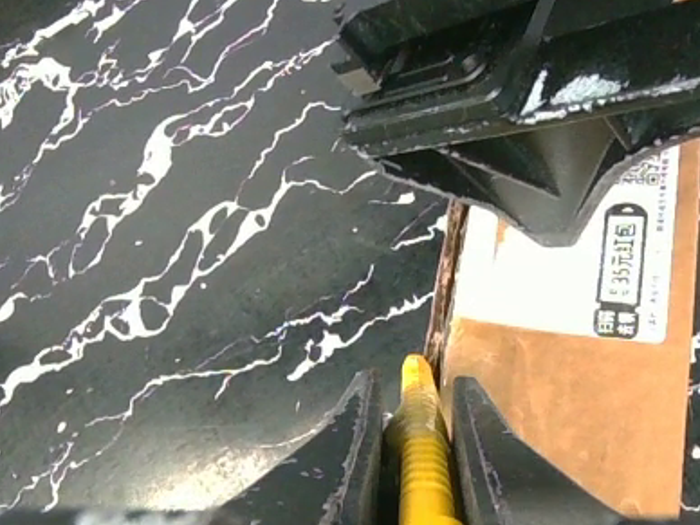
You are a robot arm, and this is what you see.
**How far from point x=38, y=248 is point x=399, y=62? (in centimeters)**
24.5

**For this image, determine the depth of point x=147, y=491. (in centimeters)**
29.1

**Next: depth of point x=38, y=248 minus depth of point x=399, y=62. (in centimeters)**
18.7

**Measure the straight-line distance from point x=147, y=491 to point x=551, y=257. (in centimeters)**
18.9

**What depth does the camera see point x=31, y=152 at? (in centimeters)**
36.3

